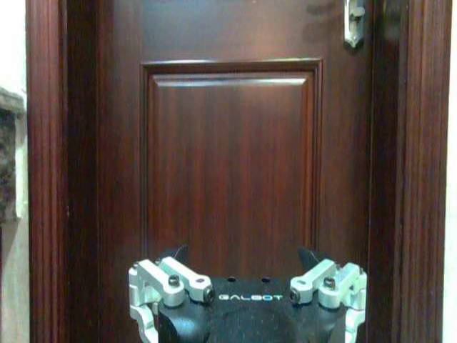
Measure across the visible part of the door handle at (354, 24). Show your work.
Real size ≈ 4.3 cm
Endpoints: (345, 24), (363, 24)
Apparent size = 363 − 345 = 18 px
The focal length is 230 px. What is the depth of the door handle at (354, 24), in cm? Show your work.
Depth = focal length × real size ÷ apparent size = 230 × 4.3 ÷ 18 = 54.9 cm
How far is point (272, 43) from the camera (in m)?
0.567
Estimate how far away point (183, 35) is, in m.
0.583
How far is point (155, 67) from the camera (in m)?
0.589
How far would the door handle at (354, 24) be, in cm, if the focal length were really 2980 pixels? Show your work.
Depth = focal length × real size ÷ apparent size = 2980 × 4.3 ÷ 18 = 711.9 cm
